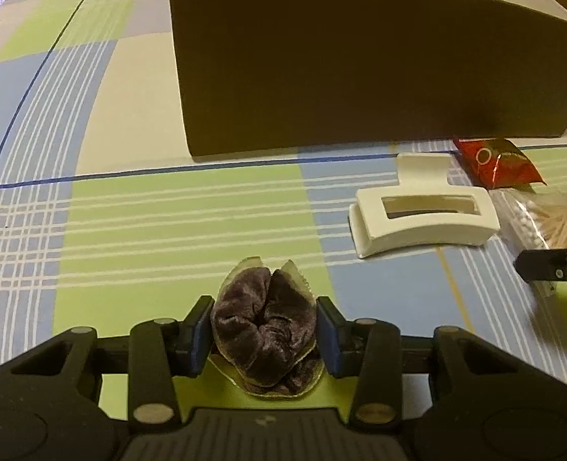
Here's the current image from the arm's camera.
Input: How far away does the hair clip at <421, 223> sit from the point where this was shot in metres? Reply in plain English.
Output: Close to 0.192 m.
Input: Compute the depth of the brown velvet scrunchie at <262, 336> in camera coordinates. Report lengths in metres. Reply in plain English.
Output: Around 0.130 m.
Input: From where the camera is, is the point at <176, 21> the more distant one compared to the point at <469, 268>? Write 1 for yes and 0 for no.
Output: 0
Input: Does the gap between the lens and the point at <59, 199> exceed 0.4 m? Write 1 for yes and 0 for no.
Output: 0
